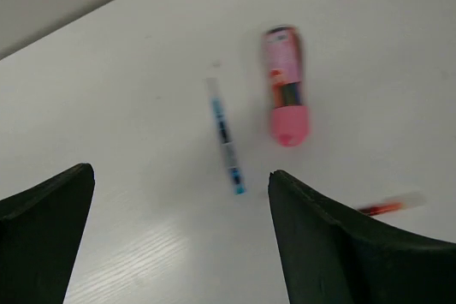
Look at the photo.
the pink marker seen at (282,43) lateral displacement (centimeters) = 11 to the right
